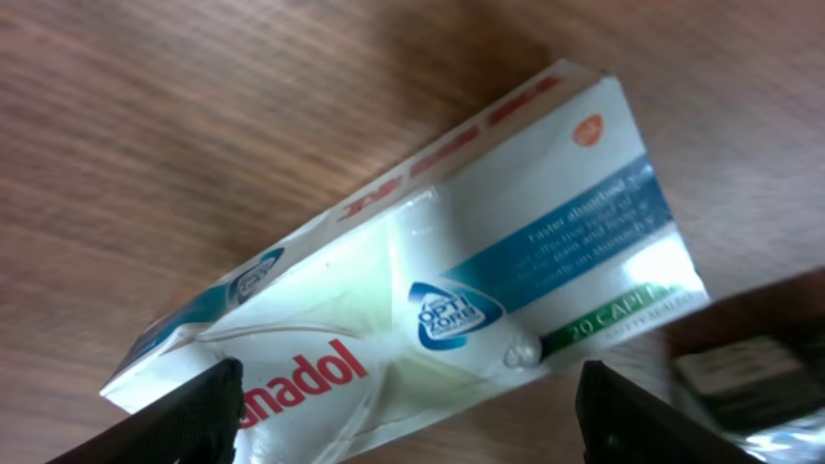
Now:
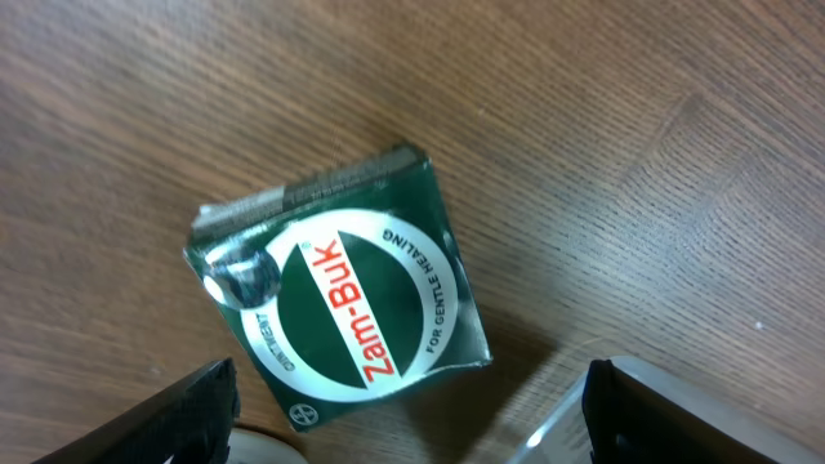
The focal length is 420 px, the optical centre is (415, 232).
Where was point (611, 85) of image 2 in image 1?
out of view
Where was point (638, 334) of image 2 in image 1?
out of view
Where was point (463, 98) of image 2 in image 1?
out of view
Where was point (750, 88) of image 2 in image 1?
out of view
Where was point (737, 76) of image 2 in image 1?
out of view
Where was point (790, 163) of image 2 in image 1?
out of view
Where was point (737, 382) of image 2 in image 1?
out of view
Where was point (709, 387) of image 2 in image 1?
out of view
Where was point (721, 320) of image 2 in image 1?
out of view
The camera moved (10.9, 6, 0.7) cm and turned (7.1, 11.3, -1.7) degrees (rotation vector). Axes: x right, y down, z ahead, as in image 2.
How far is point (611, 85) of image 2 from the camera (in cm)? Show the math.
In image 1: out of view, so can't triangulate
Depth by eye ~ 12.9 cm
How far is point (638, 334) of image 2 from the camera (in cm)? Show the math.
In image 1: out of view, so can't triangulate
Depth by eye ~ 16.8 cm
